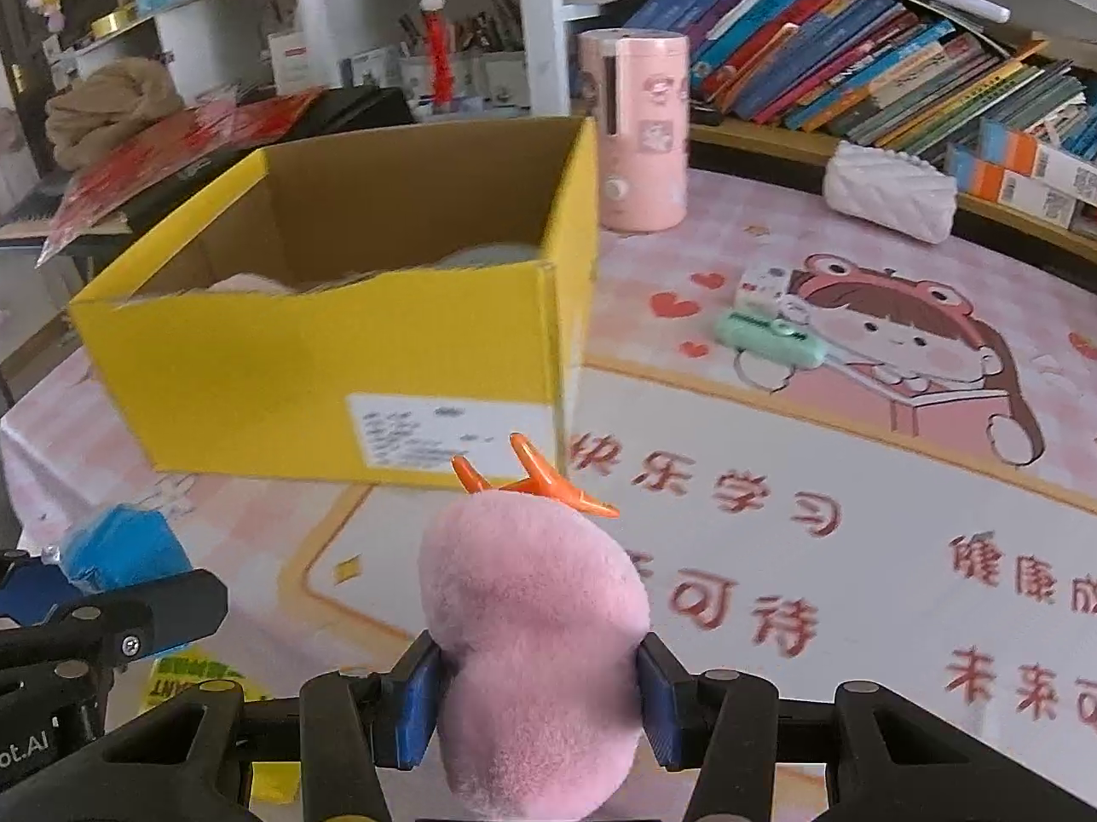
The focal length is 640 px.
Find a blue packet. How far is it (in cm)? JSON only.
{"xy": [118, 556], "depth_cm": 14.3}
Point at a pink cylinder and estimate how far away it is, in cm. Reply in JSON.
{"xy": [636, 130], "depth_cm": 41.2}
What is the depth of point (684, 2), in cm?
52.5
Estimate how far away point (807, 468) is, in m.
0.294
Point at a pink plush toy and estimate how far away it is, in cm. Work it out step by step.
Position in the image: (532, 620)
Endpoints: (436, 641), (649, 615)
Size in pixels = sqrt((649 - 436)^2 + (641 - 615)^2) = 215 px
Actual size ≈ 4.3 cm
Depth = focal length * actual size / size in pixels = 640 * 4.3 / 215 = 12.8 cm
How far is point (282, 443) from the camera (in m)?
0.290
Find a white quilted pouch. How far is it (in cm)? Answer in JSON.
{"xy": [892, 190], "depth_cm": 44.2}
